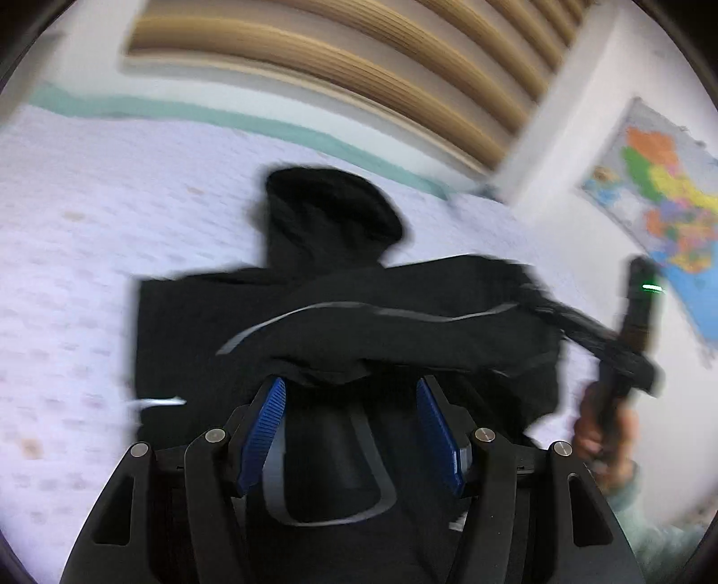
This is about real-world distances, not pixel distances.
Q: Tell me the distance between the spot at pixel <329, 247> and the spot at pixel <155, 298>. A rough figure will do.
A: Looks like 240 mm.
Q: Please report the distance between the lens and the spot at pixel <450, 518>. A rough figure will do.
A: I'd say 187 mm.
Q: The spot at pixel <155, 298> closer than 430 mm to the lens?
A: Yes
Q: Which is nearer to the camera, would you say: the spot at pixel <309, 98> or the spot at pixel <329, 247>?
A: The nearer one is the spot at pixel <329, 247>.
